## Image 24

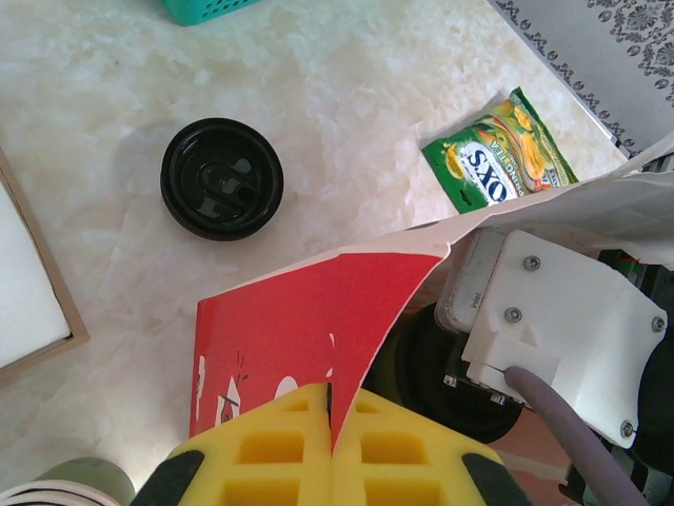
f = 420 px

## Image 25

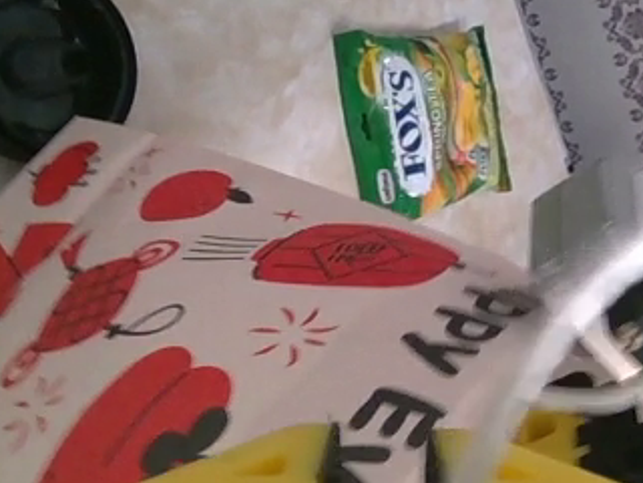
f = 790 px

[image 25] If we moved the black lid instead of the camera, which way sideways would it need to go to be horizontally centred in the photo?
Right.
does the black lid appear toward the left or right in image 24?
Left.
